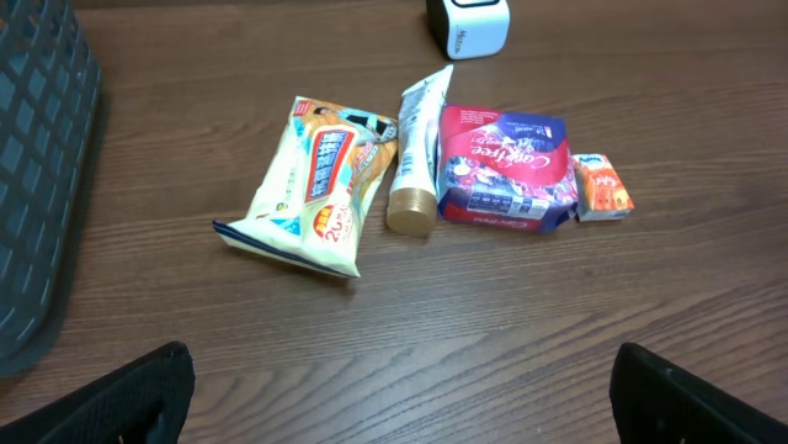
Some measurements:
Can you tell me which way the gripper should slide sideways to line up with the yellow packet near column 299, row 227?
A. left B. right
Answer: A.
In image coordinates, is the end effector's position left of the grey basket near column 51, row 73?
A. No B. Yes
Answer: A.
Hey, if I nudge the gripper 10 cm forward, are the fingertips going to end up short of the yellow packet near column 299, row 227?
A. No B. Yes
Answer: B.
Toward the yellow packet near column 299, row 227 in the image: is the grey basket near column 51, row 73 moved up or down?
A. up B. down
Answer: B.
